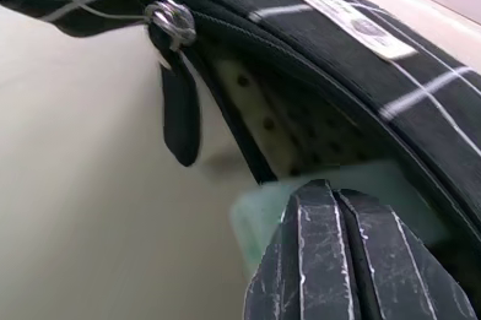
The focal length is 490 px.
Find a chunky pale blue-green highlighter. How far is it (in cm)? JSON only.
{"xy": [255, 213], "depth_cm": 13.0}
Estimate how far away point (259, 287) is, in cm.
6.6
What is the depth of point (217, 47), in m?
0.123
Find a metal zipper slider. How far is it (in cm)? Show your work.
Location: (171, 16)
Endpoints: (157, 1), (191, 43)
Apparent span = sqrt((191 - 157)**2 + (43 - 1)**2) = 54 px
Physical span ~ 1.3 cm
Depth = focal length * physical span / apparent span = 490 * 1.3 / 54 = 11.8 cm
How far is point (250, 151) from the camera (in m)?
0.143
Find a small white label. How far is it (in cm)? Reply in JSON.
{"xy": [338, 10], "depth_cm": 13.5}
